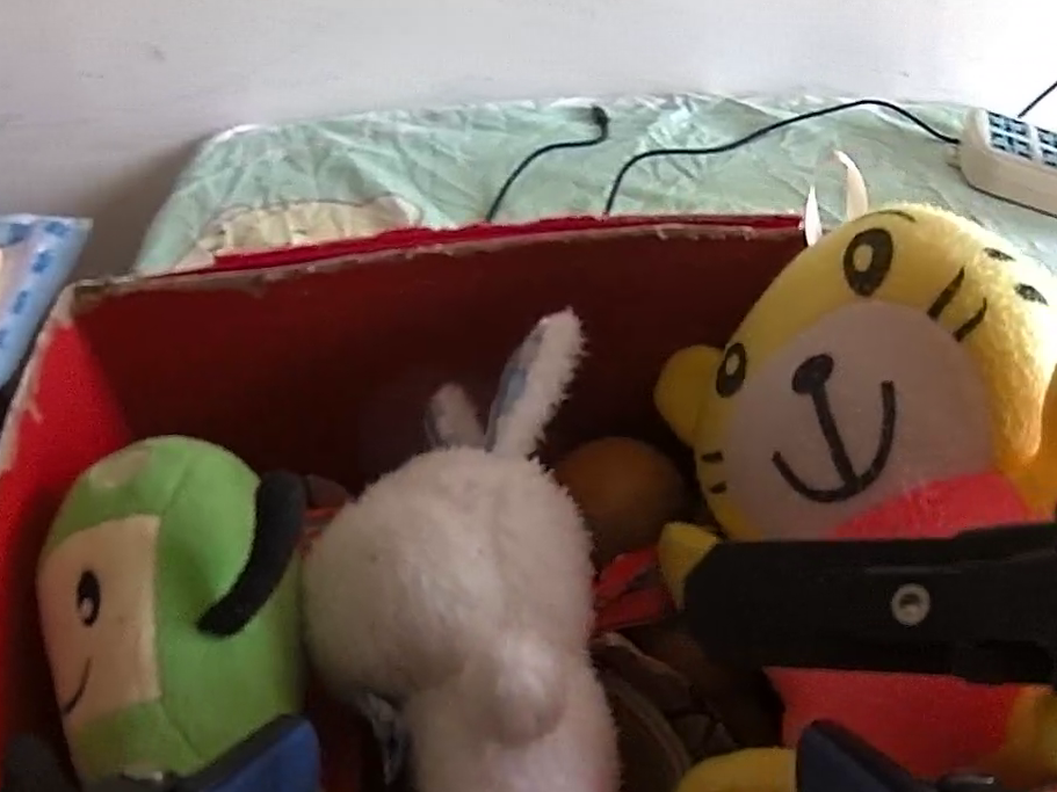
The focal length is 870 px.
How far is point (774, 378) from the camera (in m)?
0.22
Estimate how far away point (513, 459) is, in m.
0.22
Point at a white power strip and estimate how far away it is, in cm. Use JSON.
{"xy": [1013, 159], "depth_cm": 51.0}
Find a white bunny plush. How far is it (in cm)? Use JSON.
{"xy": [446, 588], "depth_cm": 18.5}
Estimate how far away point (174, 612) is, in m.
0.18
